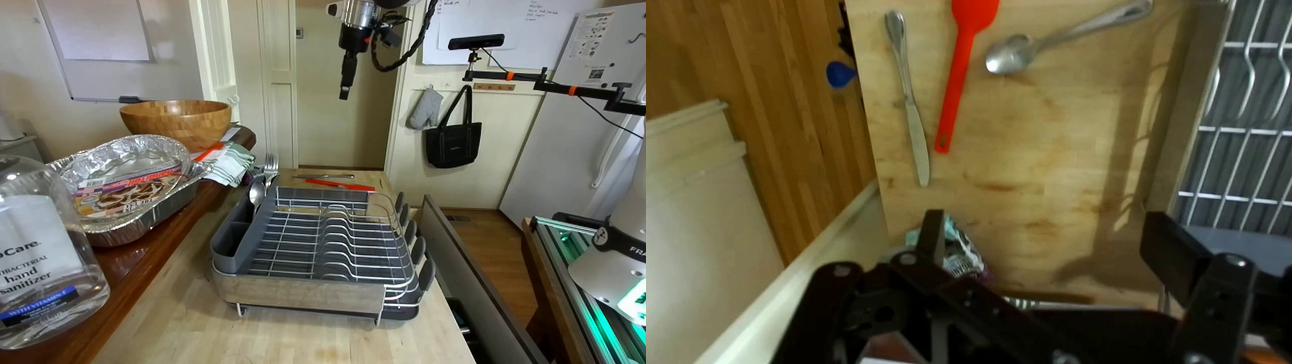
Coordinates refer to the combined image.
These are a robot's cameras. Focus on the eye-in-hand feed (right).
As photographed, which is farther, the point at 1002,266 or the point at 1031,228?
the point at 1002,266

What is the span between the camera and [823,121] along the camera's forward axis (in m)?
1.609

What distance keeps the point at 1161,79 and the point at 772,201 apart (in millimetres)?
1915

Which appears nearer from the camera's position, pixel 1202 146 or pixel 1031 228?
pixel 1202 146

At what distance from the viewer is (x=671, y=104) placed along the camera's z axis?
172.0cm

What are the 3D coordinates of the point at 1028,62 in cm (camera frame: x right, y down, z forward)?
(7.0, -14.8, 45.3)

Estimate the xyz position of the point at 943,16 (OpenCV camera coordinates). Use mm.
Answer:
(-35, -206, 458)

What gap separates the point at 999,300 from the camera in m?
0.089

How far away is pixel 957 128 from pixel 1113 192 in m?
0.239

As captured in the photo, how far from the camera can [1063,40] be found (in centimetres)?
44.3

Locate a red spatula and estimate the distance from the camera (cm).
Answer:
[958,76], 48.0 cm

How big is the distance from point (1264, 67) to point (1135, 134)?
144 millimetres

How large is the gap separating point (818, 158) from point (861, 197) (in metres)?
0.635

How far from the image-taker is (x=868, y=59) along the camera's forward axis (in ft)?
1.647

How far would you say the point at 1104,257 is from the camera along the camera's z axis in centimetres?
57.2

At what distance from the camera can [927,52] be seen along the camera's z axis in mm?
483

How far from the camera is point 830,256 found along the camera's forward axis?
960 millimetres
